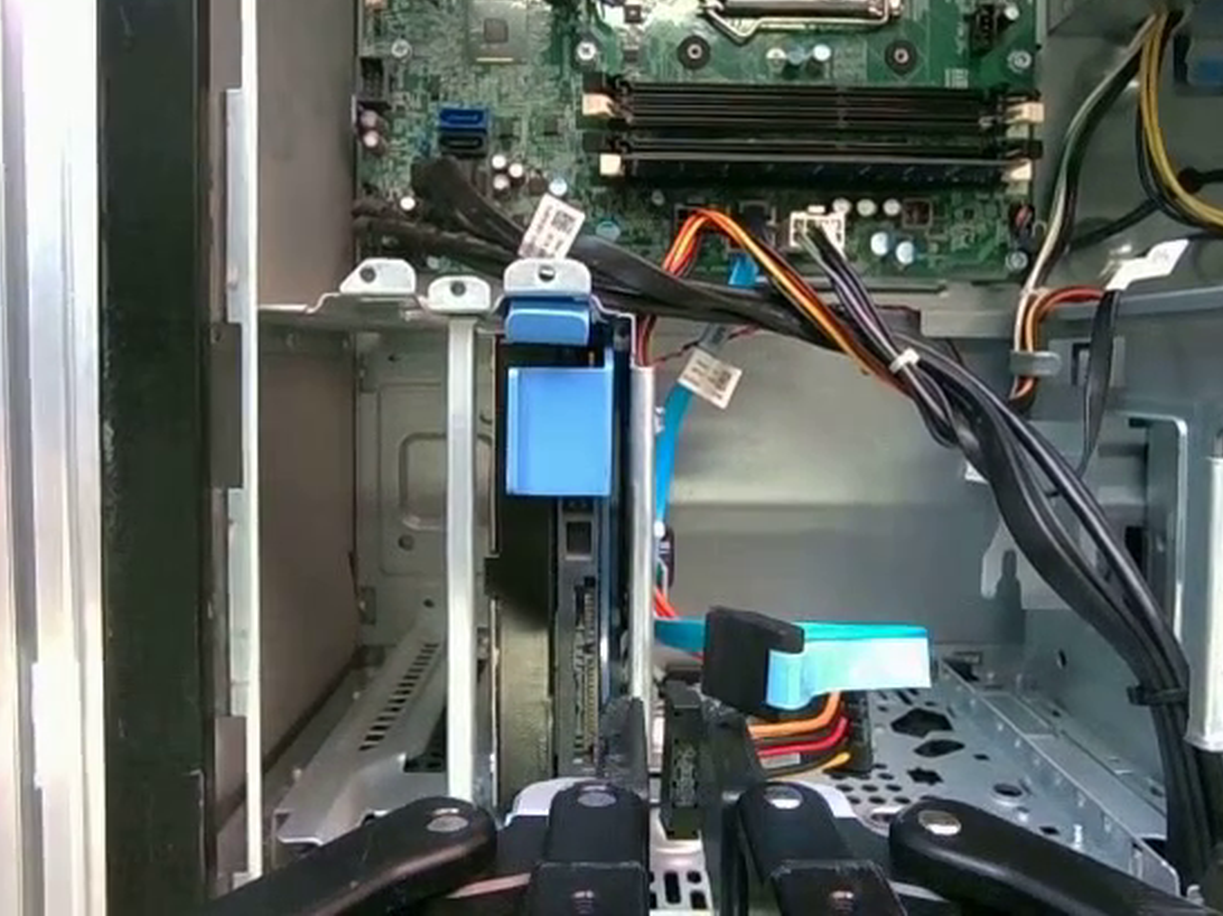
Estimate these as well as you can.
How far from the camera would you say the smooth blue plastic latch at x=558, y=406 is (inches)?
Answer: 7.1 in
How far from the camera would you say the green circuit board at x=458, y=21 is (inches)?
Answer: 12.4 in
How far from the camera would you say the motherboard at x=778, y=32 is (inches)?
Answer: 12.5 in
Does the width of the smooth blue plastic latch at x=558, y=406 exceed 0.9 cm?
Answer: Yep
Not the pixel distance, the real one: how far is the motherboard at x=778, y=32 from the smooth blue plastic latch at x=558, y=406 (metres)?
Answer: 0.203 m
